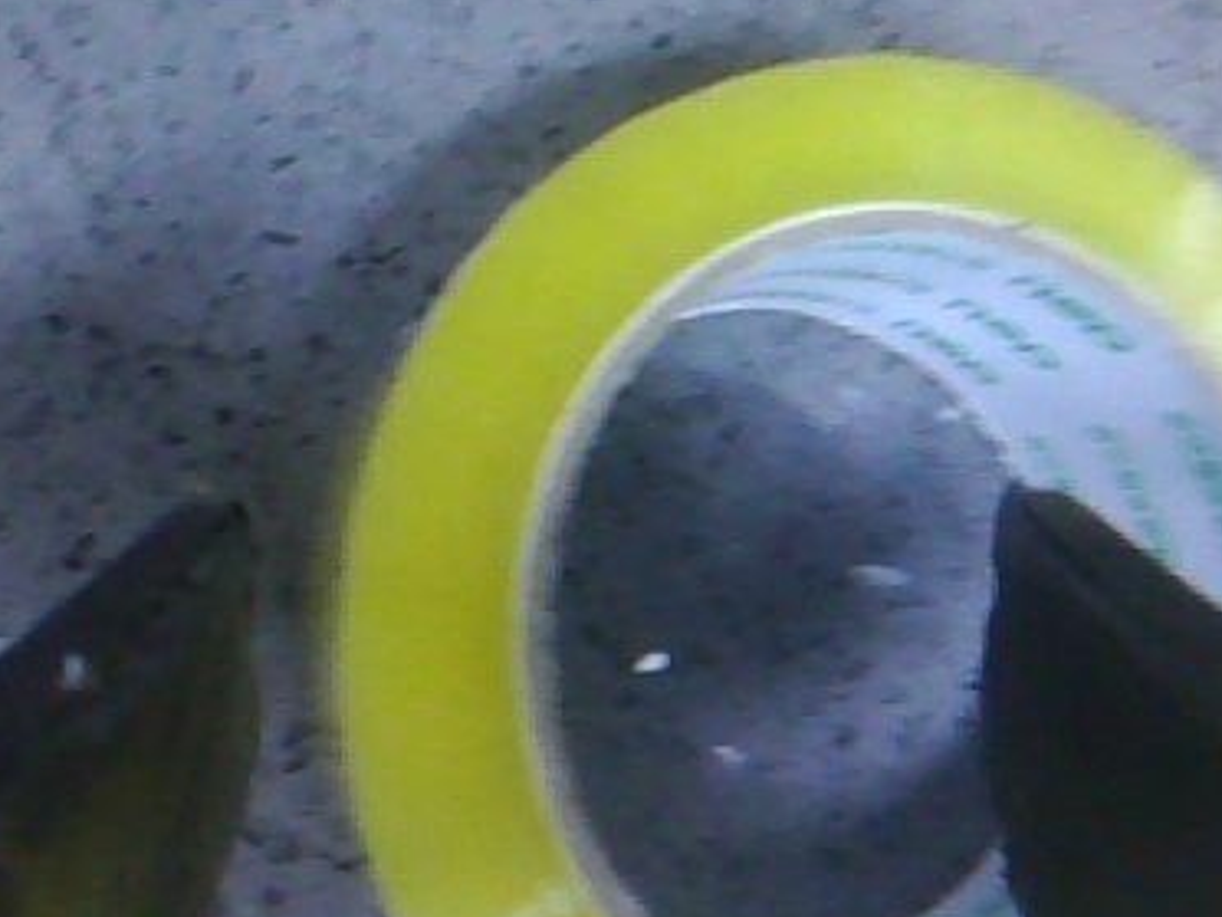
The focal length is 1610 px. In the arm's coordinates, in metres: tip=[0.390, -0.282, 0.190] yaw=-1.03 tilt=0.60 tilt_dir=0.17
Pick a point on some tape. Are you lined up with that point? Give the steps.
Tape: pixel (987, 228)
Spot straight below the gripper: (538, 667)
Error right in the image ≈ 0.043 m
Error up in the image ≈ 0.042 m
Image right, in the arm's axes = (cos(yaw), sin(yaw)) = (cos(-1.03), sin(-1.03)) = (0.515, -0.857)
Image up, in the arm's axes = (-sin(yaw), cos(yaw)) = (0.857, 0.515)
Move = error right * image right + error up * image up = 0.043 * (0.515, -0.857) + 0.042 * (0.857, 0.515) = (0.058, -0.015) m
Target = tip + move = (0.390, -0.282) + (0.058, -0.015) = (0.448, -0.297) m
Distance to move = sqrt(0.058^2 + (-0.015)^2) = 0.060 m
Lined up (within 0.02 m)? 0.060 >= 0.02, so no
